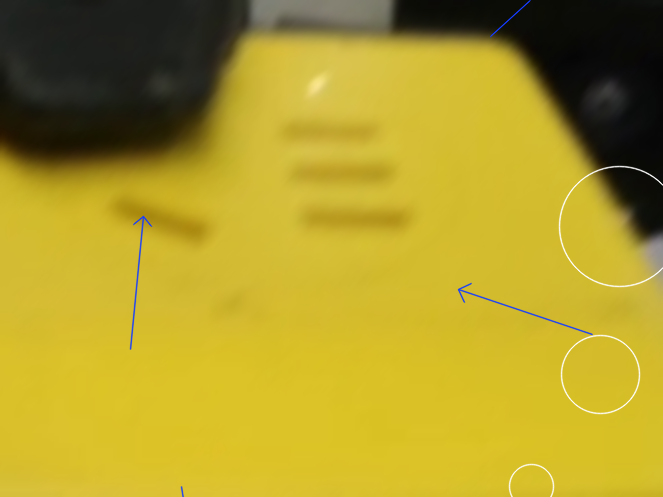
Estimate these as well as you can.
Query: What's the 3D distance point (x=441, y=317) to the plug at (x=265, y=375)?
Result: Just about 13 millimeters.
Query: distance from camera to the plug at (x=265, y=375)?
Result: Close to 73 millimeters.
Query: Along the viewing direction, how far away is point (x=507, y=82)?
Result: Approximately 106 millimeters.
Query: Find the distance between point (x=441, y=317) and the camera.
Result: I'd estimate 80 millimeters.
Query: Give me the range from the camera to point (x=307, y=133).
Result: That's 95 millimeters.
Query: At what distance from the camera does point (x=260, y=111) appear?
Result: Estimated at 97 millimeters.
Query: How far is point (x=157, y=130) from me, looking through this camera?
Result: Point (x=157, y=130) sits about 91 millimeters away.
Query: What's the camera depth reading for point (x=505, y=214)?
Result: The camera is 90 millimeters from point (x=505, y=214).
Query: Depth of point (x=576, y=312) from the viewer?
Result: Depth: 82 millimeters.
